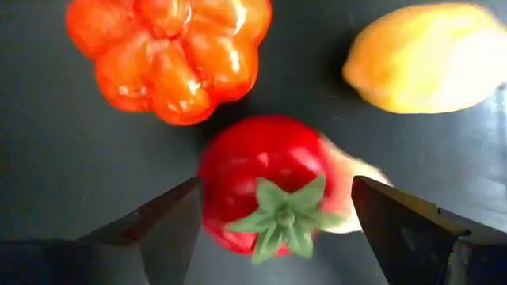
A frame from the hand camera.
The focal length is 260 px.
(1) distance left right from fingers to the orange pepper (centimetres)? Number only. Use signs: + is left.
Solution: 4.2
(2) The tomato — how much sideways and how much up or down to line up (centimetres)? Number only. Count left and down as positive.
Solution: (0.6, -0.6)
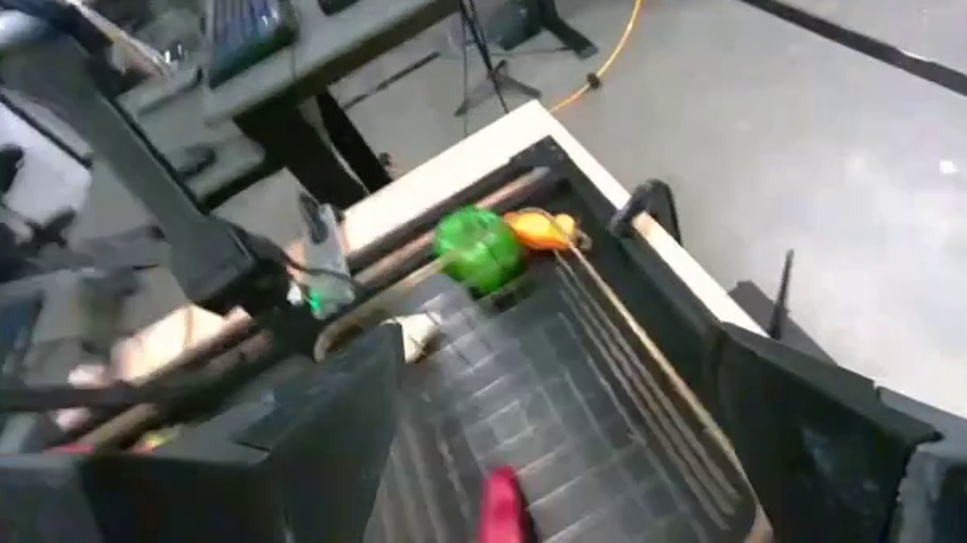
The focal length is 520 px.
(3) distance left right from fingers to the green pepper (centimetres)? Number only. Use signs: + is left.
Solution: 4.7
